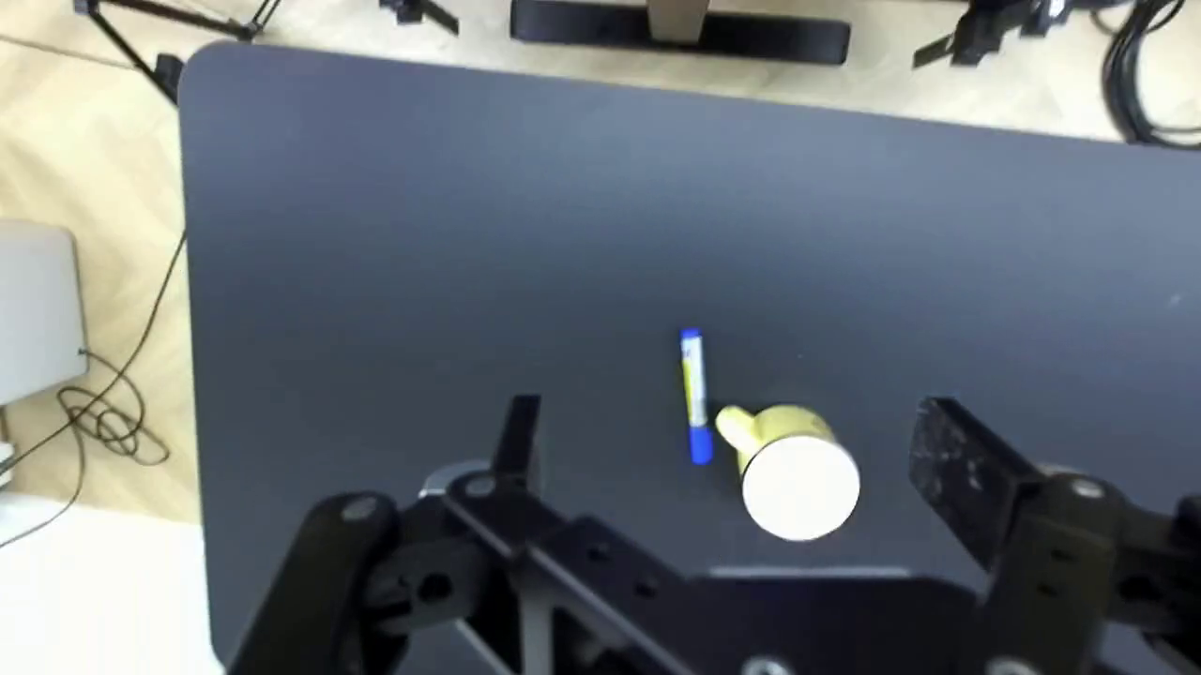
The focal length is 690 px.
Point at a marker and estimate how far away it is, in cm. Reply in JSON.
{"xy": [690, 336], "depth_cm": 60.6}
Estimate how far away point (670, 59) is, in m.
1.335
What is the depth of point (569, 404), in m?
0.650
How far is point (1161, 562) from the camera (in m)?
0.111
